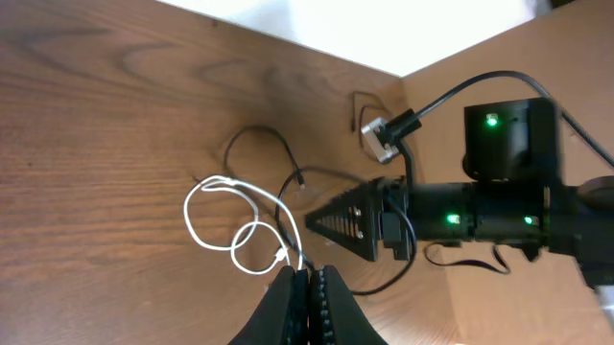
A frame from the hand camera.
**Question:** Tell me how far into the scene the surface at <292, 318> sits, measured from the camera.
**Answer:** 7.2 cm

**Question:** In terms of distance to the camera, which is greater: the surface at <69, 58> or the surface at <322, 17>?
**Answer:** the surface at <322, 17>

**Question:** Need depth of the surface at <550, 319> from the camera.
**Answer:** 75.9 cm

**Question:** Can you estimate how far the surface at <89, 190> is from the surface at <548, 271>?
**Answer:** 95.2 cm

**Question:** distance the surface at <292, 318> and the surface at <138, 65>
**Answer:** 43.8 cm

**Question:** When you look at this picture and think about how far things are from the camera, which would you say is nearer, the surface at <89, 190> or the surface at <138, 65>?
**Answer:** the surface at <89, 190>

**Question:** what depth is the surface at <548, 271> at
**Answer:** 75.5 cm

